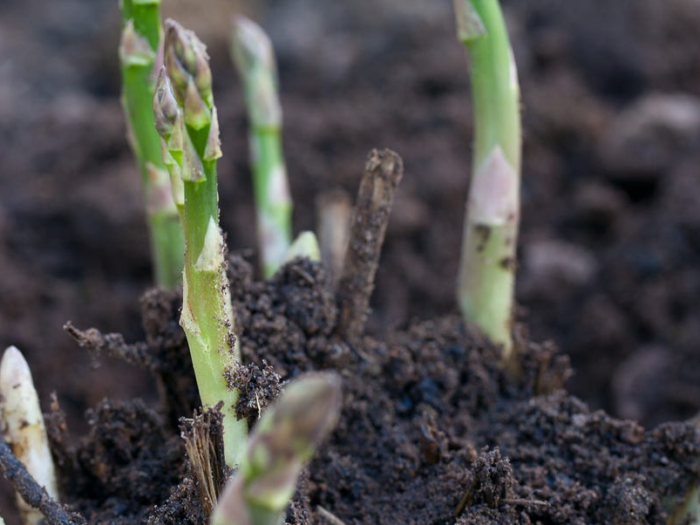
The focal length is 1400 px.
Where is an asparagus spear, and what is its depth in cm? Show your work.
Position in the image: (200, 222)
Opposite edges: (175, 23), (231, 463)
Apparent size = √((231 − 175)² + (463 − 23)²) = 444 px
True size ≈ 11.4 cm
Distance = focal length × true size ÷ apparent size = 1400 × 11.4 ÷ 444 = 35.9 cm
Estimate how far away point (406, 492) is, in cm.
42.3
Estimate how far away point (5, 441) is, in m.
0.419
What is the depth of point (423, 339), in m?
0.471
